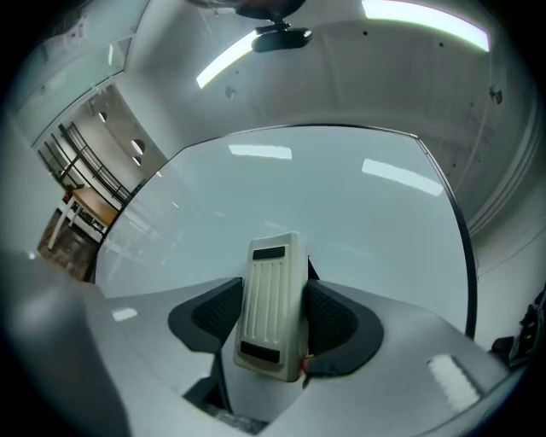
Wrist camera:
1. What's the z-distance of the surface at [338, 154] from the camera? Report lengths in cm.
about 25.6cm
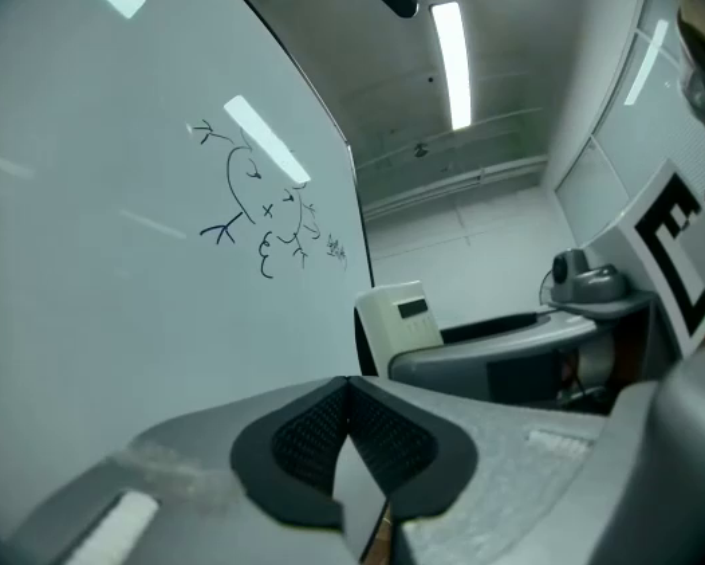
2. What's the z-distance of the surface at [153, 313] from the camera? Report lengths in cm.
about 6.9cm
